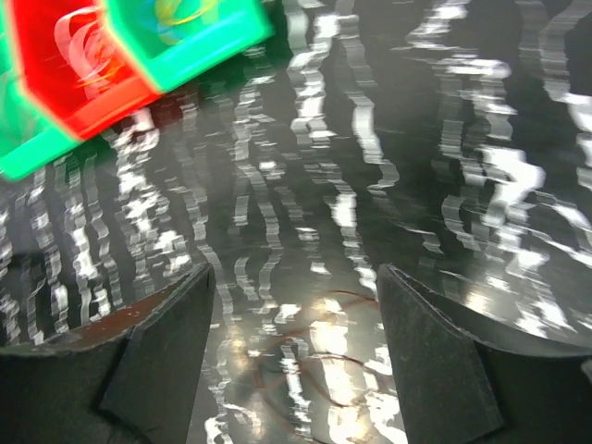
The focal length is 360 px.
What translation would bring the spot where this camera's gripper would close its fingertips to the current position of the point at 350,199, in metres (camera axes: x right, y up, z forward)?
(0.044, 0.041, 0.152)

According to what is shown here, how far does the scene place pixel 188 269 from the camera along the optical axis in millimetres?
364

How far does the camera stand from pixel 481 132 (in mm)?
263

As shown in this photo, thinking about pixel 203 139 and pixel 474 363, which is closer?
pixel 474 363

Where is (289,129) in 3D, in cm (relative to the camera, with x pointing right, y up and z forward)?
(-0.9, 8.7, 32.4)

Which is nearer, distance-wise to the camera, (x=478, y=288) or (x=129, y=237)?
(x=478, y=288)

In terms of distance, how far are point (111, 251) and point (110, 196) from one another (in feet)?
0.203

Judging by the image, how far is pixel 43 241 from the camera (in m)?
0.455

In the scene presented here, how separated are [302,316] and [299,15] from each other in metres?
0.268

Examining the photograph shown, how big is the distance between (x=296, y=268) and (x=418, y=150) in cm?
14.0

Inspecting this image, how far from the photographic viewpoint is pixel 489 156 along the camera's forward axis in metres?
0.261

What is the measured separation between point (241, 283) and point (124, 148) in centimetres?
20.9

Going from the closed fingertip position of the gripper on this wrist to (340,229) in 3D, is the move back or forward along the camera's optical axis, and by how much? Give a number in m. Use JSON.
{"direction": "forward", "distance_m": 0.154}

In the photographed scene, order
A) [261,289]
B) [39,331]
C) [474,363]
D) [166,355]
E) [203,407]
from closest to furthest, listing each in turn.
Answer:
1. [474,363]
2. [166,355]
3. [261,289]
4. [203,407]
5. [39,331]

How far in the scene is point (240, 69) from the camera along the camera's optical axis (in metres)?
0.345

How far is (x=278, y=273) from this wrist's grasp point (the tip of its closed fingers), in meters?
0.178

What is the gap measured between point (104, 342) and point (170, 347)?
0.029 meters

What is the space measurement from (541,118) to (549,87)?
0.072 ft

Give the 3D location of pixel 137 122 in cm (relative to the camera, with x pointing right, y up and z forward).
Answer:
(-17.8, 11.4, 39.6)

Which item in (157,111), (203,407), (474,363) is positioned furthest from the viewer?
(157,111)

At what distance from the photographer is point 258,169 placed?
13.18 inches

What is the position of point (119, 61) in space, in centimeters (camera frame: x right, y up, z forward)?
(-18.1, 16.6, 36.1)

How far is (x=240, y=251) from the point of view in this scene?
0.341 metres

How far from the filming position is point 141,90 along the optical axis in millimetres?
344

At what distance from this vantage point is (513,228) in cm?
25.4

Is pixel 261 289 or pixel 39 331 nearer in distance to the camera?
pixel 261 289

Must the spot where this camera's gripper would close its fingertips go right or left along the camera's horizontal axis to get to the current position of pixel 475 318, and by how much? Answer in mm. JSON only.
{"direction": "right", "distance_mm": 46}
